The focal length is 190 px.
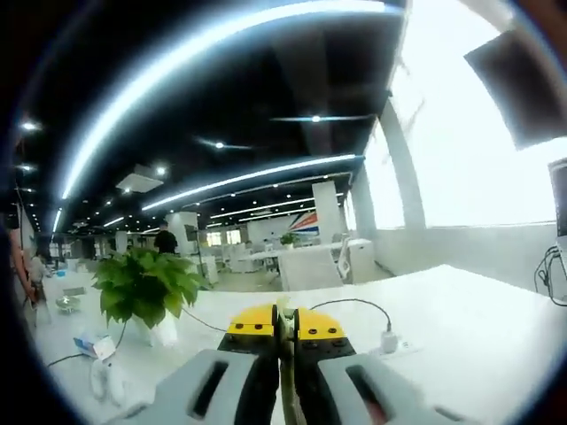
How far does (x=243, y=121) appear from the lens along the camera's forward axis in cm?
249.8

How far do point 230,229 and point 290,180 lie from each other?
2120 mm

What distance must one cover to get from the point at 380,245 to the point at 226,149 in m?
3.65

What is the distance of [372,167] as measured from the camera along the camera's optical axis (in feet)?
11.66

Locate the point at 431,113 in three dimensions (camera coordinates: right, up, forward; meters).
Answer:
(1.207, 0.931, 1.126)

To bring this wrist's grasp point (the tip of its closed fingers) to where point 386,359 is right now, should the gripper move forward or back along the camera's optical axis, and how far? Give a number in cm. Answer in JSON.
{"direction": "forward", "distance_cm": 15.4}

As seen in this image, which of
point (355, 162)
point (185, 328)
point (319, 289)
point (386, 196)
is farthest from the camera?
point (355, 162)

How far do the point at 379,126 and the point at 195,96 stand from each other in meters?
2.74

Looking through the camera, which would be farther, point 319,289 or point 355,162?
point 355,162

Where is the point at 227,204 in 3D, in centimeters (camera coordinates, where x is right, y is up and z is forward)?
(-191.8, 39.8, 505.2)

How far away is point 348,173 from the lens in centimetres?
520.6

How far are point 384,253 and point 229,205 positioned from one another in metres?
4.14

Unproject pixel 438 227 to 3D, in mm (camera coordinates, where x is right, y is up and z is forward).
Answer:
(1391, -87, 1439)

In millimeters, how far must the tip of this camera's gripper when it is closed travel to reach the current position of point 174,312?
416

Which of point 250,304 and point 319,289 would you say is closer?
point 250,304

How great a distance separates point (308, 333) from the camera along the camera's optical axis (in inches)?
3.00

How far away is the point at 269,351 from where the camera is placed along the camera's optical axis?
0.202ft

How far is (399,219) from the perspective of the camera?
2522 mm

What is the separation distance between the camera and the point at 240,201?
16.724ft

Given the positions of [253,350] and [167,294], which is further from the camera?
[167,294]

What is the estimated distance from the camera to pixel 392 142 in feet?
7.32

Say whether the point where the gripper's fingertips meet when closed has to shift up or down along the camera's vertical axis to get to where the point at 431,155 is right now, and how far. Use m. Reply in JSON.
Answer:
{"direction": "up", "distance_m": 0.660}

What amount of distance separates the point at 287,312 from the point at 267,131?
3201 mm

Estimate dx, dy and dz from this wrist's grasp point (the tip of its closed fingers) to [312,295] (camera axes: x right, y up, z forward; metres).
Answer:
(0.072, -0.317, 0.732)

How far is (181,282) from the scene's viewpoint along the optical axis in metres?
0.40

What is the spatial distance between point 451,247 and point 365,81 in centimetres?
221.3

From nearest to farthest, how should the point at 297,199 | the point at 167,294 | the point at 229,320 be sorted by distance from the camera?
1. the point at 167,294
2. the point at 229,320
3. the point at 297,199
